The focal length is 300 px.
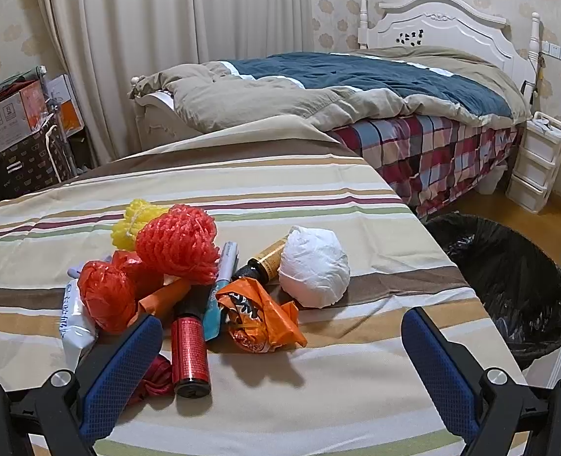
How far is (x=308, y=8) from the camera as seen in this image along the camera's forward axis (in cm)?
210.1

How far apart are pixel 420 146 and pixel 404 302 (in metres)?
0.688

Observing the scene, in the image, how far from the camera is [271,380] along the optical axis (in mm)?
175

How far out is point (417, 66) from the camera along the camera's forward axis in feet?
4.922

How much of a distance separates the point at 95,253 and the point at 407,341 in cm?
30.5

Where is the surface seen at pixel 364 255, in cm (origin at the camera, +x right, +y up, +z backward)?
(7.6, -2.4, -26.4)

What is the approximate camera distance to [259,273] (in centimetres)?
23.4

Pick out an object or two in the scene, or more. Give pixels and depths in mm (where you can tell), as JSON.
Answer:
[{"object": "bench", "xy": [276, 416], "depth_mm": 154}, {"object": "yellow foam net", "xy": [136, 222]}]

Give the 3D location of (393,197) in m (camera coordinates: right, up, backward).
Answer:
(0.135, 0.036, -0.343)

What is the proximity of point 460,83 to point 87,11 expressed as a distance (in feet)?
7.003

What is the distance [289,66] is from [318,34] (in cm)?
159.1

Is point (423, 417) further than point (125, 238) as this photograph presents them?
No

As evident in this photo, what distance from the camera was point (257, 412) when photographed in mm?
156

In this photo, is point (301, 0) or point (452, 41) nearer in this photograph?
point (452, 41)

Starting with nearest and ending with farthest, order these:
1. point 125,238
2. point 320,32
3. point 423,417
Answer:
point 423,417 < point 125,238 < point 320,32

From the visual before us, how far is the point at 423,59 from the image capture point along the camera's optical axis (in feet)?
5.286

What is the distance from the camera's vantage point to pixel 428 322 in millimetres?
95

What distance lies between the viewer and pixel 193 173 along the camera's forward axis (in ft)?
1.339
